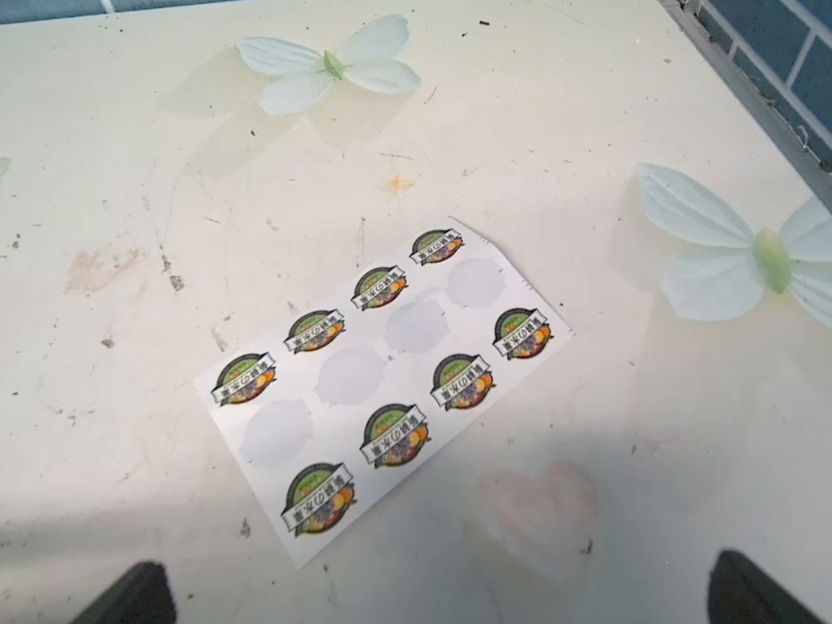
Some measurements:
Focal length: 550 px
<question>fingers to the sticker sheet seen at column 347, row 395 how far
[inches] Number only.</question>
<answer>4</answer>
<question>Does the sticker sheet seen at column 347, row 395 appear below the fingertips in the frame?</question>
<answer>no</answer>
